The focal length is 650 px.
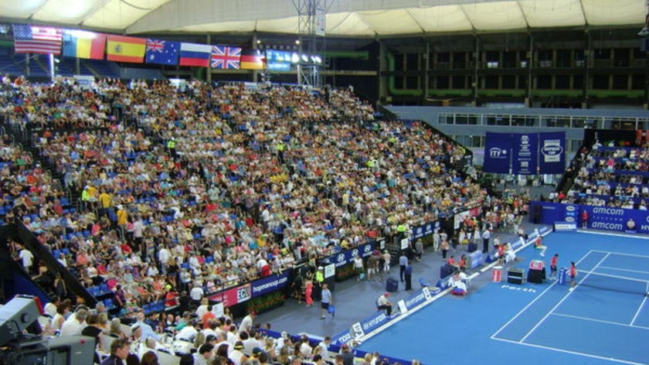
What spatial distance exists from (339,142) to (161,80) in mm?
12784

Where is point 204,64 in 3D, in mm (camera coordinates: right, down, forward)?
(-8819, -8649, 47469)

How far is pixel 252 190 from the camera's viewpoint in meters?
33.0

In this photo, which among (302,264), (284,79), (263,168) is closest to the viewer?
(302,264)

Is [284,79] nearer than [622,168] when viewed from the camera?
No

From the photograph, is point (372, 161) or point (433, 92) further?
point (433, 92)

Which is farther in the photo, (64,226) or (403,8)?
(403,8)

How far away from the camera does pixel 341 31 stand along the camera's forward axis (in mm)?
61062

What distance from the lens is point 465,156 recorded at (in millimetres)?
53781

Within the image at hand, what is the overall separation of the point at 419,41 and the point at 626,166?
80.0 feet

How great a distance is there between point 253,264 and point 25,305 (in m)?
19.3

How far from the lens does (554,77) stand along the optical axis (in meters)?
60.3

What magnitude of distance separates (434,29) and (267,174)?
30942 millimetres

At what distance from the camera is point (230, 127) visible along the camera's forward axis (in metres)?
40.7

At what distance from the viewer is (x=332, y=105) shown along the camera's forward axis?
52094 mm

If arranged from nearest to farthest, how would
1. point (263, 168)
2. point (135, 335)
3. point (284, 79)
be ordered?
1. point (135, 335)
2. point (263, 168)
3. point (284, 79)

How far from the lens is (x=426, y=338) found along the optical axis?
2302cm

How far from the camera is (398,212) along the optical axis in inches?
1512

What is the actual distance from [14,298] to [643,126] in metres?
54.6

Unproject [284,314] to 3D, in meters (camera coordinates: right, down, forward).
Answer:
(-1.57, 5.18, 25.45)

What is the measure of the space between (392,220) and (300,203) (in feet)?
18.1

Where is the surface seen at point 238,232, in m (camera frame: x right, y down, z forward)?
(-3.88, 2.25, 29.16)

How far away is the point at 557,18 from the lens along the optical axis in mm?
53156
